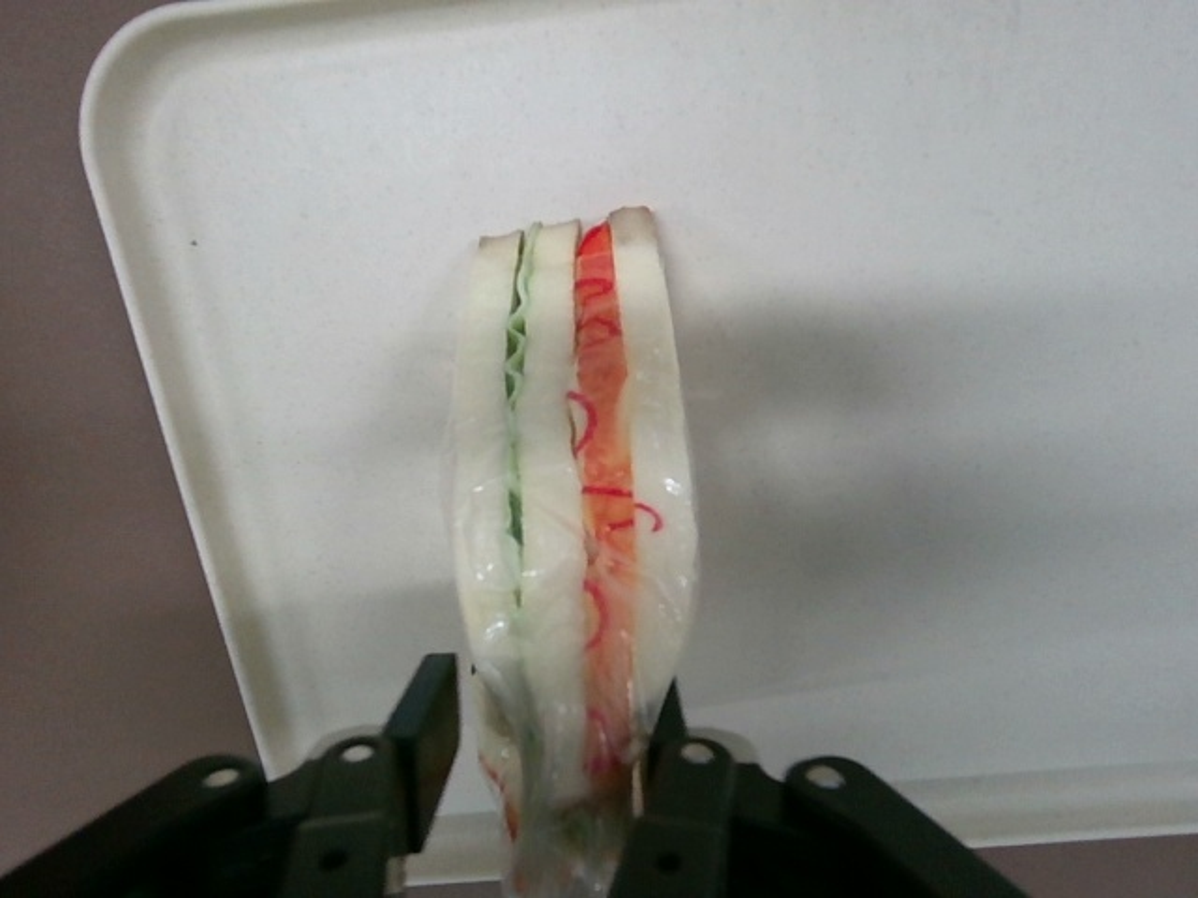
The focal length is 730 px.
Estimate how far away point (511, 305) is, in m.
0.166
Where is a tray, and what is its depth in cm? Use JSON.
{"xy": [935, 281], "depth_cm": 19.4}
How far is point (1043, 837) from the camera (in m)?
0.239
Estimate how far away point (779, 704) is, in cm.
23.5
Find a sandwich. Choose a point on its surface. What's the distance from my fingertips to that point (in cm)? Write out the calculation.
Where the fingertips would meet: pixel (550, 691), depth ≈ 16.3 cm
Sandwich: pixel (571, 489), depth ≈ 13.6 cm
Ahead = object depth − fingertip depth = 13.6 − 16.3 = -2.7 cm
Right of the fingertips ≈ 0.6 cm
Down from the fingertips ≈ -4.7 cm
Total distance = √(ahead² + right² + down²) = √((-2.7)² + 0.6² + (-4.7)²) = 5.5 cm
